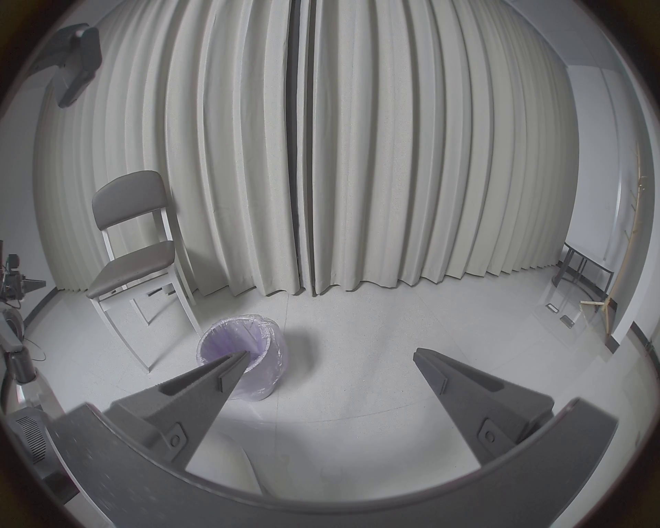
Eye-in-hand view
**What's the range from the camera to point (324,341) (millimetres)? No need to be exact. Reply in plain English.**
Approximately 757 millimetres.

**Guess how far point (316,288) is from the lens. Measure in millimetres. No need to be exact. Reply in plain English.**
Approximately 1014 millimetres.

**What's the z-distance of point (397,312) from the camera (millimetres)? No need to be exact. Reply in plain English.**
Depth: 912 millimetres.

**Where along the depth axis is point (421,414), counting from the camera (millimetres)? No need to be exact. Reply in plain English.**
About 446 millimetres from the camera.

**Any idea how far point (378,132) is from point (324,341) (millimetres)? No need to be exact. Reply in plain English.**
Approximately 1024 millimetres.

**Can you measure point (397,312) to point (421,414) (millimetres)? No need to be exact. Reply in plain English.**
531 millimetres

